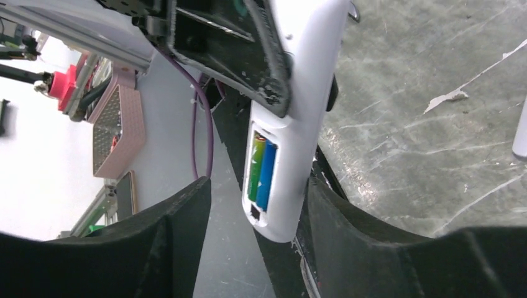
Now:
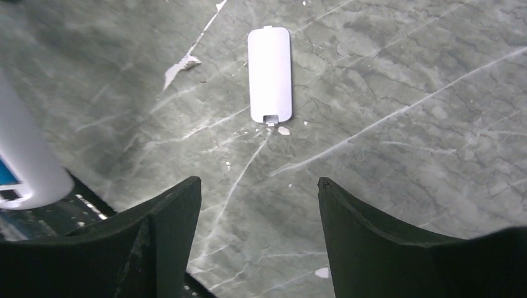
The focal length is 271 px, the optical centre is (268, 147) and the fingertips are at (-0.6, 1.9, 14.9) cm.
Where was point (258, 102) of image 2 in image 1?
out of view
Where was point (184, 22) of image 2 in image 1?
[464, 65]
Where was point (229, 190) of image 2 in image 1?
[457, 209]
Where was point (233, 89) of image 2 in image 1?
[496, 124]
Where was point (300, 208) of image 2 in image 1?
out of view
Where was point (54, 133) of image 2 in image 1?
[325, 127]
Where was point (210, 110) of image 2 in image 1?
[464, 136]
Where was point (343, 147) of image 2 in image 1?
out of view
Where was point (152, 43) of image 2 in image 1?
[427, 77]
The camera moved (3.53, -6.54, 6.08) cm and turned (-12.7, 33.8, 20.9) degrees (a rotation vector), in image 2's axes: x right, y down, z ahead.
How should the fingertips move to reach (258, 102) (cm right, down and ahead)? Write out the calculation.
Match in image 1: out of view, so can't triangulate
Depth ≈ 17.5 cm
Right of the camera = (x - centre x) * depth / focal length = (258 - 268) * 17.5 / 271 = -0.6 cm
Down from the camera = (y - centre y) * depth / focal length = (102 - 147) * 17.5 / 271 = -2.9 cm
From the fingertips = (right, down, depth) - fingertips = (-0.6, -2.9, 17.5) - (-0.6, 1.9, 14.9) = (0.0, -4.8, 2.6) cm
Between the fingers? no
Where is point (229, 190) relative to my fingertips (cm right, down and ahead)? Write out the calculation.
Match in image 1: (457, 209)
Lens distortion: small
Corrected for the turn = (457, 209) rotated by (12.7, -33.8, -20.9) degrees = (273, 110)
Disparity in y = 110 - 190 = -80 px
Pixels from centre = 110 - 147 = -37 px
Depth = (focal length * move down - pixels from centre * move ahead) / disparity = (271 * (-6.54) - (-37) * 6.08) / (-80) = (-1772.34 - (-224.96)) / (-80) = -1547.38 / (-80) = 19.3 cm
Right of the camera = (x - centre x) * depth / focal length = (229 - 268) * 19.3 / 271 = -2.8 cm
Down from the camera = (y - centre y) * depth / focal length = (190 - 147) * 19.3 / 271 = 3.1 cm
From the fingertips = (right, down, depth) - fingertips = (-2.8, 3.1, 19.3) - (-0.6, 1.9, 14.9) = (-2.2, 1.2, 4.4) cm
Between the fingers? no
